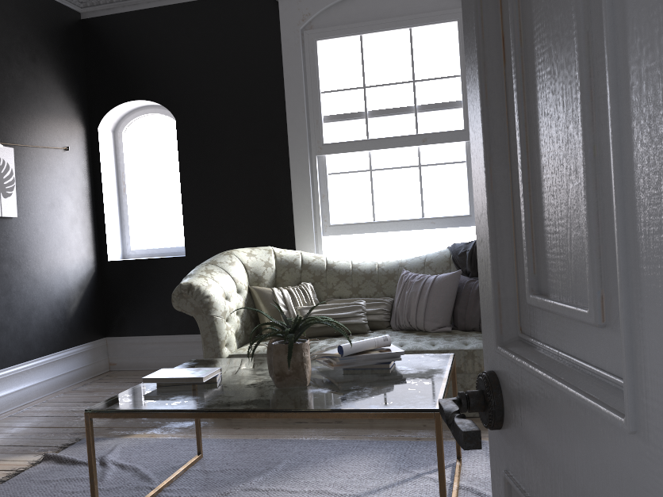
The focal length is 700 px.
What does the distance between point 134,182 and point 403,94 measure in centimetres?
290

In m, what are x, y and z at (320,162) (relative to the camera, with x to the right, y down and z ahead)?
(-0.10, -0.77, 6.29)

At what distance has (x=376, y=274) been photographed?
562 cm

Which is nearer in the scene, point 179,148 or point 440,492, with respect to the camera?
point 440,492

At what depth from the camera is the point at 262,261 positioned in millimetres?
5605

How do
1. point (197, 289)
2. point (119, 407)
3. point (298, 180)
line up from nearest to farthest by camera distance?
point (119, 407) < point (197, 289) < point (298, 180)

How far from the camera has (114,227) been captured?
7.00 metres

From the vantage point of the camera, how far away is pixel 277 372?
9.92 feet

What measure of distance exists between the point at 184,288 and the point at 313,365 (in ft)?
5.58

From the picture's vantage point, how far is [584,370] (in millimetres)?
698

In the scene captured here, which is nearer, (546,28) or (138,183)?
(546,28)

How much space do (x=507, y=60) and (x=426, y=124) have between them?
5.27m

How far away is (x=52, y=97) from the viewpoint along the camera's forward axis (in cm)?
626

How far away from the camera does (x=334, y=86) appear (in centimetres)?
620

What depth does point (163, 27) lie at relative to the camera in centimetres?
662

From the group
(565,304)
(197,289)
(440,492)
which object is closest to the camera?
(565,304)

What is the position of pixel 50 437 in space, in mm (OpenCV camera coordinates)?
(-1844, 1244, 4535)

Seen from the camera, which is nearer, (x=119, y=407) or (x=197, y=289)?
(x=119, y=407)

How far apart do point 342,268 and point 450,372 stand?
8.38 feet

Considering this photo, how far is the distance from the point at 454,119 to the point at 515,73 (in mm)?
5319

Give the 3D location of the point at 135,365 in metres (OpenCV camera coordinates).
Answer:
(-1.92, 1.15, 6.78)

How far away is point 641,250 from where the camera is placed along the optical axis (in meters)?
0.52

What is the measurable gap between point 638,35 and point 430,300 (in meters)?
4.64
